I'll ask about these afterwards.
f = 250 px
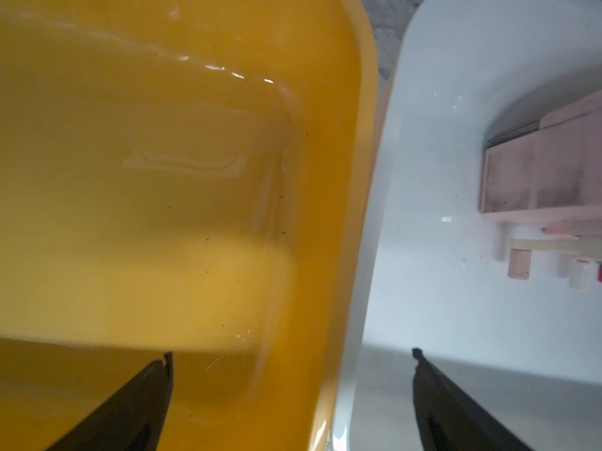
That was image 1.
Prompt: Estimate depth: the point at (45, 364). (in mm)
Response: 138

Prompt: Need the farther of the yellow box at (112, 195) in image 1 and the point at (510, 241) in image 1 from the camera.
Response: point at (510, 241) in image 1

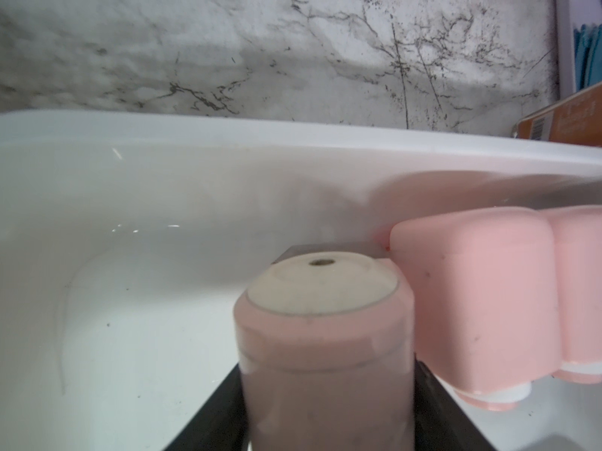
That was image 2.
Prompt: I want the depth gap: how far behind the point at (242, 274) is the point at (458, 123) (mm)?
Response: 30

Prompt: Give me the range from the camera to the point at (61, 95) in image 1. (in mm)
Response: 139

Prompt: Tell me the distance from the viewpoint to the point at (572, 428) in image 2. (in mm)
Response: 176

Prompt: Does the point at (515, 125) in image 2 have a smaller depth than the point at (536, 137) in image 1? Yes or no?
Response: no

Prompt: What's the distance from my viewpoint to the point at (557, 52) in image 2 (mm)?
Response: 190

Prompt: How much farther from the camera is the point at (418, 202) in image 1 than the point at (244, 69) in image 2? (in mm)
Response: 36

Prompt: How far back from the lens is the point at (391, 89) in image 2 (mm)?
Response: 159

